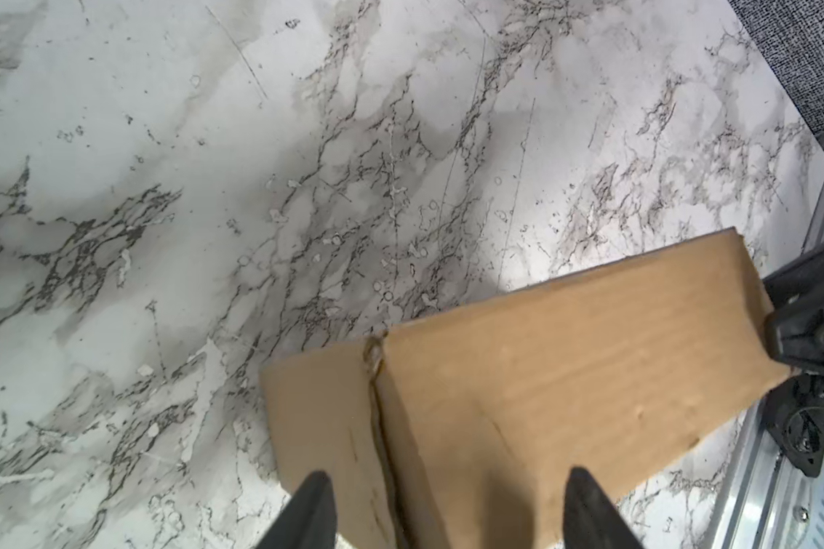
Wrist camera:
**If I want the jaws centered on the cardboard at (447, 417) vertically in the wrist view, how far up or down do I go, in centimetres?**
Up: 1.7 cm.

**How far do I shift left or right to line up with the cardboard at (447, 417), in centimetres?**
Right: 0.1 cm.

